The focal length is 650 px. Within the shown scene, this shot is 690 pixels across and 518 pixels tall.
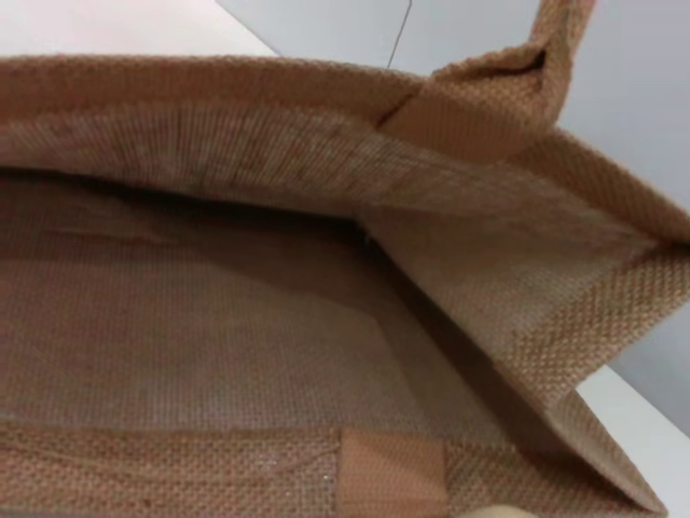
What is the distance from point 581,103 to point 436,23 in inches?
5.23

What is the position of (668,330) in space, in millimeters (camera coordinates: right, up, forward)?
(164, -36, 342)

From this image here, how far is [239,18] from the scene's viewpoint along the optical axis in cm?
66.0

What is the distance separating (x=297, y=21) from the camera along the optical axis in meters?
0.592

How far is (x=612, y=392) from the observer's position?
34.0 centimetres

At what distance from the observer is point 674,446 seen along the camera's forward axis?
32.7 cm

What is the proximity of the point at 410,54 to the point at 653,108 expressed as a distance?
192mm

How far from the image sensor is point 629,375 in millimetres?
360

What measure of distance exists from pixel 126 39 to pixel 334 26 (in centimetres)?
17.0

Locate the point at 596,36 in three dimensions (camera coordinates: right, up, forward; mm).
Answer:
(137, 126, 370)

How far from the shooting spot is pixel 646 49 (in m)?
0.348

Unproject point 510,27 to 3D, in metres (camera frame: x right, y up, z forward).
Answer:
(0.098, 0.145, 0.410)

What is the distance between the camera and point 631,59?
1.164ft

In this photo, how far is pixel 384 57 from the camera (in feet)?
1.658

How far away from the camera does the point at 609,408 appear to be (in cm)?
32.9
